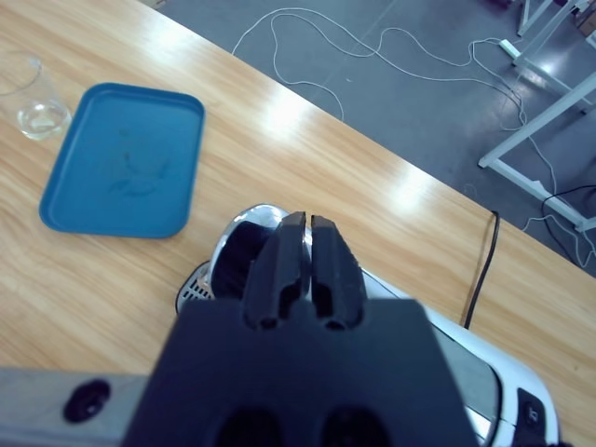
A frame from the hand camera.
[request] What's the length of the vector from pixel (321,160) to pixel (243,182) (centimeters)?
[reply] around 13.4 centimeters
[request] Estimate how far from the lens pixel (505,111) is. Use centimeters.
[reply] around 186.5 centimeters
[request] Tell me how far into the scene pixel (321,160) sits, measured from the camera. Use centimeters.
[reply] around 45.0 centimeters
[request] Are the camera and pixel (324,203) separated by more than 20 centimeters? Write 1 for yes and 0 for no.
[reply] 1
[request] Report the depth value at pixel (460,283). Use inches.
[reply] around 16.7 inches
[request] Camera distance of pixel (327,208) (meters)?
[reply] around 0.421 meters
